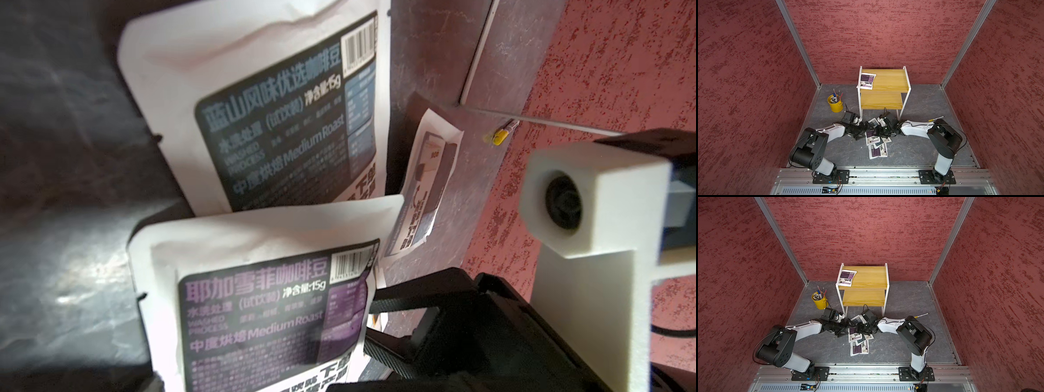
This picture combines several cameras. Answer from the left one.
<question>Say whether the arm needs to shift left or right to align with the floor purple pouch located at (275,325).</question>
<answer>Left.</answer>
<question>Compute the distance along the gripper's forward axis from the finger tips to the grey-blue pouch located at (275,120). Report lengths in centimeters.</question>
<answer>About 3 cm.</answer>
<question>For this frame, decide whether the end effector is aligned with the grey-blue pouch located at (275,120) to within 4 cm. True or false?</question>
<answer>False.</answer>
